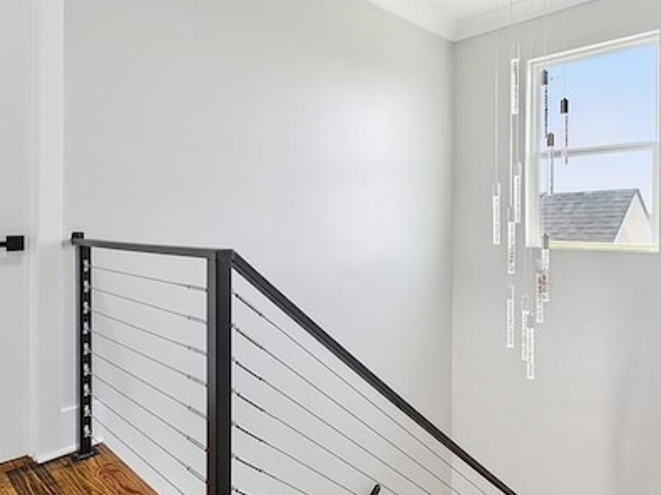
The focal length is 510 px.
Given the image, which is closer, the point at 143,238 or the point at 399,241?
the point at 143,238

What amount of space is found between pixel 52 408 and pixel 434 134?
2889 millimetres

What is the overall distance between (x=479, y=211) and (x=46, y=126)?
9.34 ft

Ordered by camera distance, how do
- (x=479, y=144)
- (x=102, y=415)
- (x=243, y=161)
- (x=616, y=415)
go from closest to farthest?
(x=102, y=415), (x=243, y=161), (x=616, y=415), (x=479, y=144)

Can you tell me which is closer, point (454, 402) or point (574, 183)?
point (574, 183)

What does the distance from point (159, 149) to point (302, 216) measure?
2.90 ft

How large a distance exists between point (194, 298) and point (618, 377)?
8.33ft

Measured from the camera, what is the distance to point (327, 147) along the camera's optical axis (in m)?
2.91

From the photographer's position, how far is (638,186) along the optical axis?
3.00 meters

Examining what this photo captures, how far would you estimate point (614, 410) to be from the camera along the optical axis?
3.12 meters

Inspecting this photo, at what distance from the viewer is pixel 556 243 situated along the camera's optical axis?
3.32 m

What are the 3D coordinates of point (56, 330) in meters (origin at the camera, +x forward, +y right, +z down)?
(1.95, -1.05, 0.31)

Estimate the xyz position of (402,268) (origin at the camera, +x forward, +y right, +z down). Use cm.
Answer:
(348, 49, 14)

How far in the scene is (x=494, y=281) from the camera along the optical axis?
3.63 meters

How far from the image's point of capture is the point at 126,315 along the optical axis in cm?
212

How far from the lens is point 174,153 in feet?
7.30

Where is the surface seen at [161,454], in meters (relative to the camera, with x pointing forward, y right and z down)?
(2.24, -0.73, 0.89)

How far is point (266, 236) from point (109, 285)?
81cm

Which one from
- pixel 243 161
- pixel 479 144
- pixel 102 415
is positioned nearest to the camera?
pixel 102 415

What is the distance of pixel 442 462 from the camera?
3.89 metres

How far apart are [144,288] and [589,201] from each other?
8.79 ft

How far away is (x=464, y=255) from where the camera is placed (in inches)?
150
